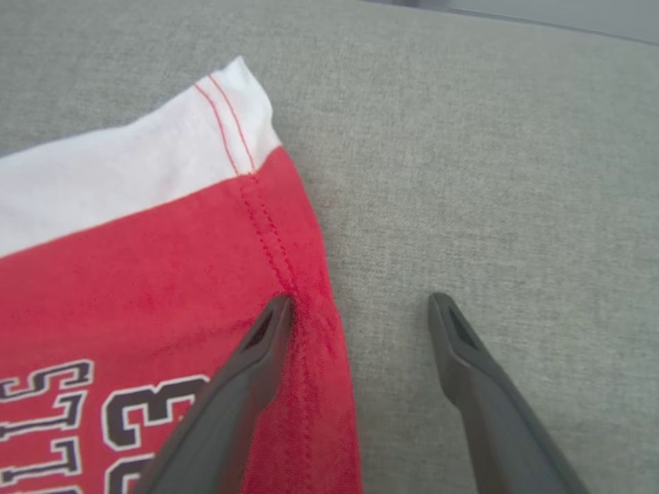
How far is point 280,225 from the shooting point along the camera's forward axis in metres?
0.116

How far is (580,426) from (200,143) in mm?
163

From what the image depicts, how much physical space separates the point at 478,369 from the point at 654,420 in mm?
89

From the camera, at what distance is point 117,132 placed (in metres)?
0.129

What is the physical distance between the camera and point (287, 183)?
118mm

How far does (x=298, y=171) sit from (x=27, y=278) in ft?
0.317

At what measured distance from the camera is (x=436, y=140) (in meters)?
0.135

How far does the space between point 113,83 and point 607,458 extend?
235 millimetres

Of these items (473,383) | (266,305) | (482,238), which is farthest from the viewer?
(482,238)

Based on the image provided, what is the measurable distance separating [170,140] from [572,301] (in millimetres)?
157

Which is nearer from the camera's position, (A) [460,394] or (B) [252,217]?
(A) [460,394]

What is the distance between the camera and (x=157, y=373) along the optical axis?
0.102 m

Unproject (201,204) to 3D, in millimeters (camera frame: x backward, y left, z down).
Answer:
(-123, 44, -15)

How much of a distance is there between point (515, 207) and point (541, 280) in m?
0.029

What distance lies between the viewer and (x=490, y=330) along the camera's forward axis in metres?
0.114

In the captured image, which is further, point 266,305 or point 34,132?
point 34,132

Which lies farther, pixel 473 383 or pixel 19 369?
pixel 19 369

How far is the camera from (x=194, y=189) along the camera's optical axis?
0.124 metres

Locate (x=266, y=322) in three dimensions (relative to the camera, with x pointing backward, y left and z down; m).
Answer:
(-0.093, 0.017, 0.020)

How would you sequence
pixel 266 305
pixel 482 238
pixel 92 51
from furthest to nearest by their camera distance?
pixel 92 51 > pixel 482 238 > pixel 266 305

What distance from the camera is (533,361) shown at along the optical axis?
0.111m

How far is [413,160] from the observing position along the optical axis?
0.434 ft

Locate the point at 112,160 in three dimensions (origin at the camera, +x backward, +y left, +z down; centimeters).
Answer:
(-12.7, 7.7, -3.1)
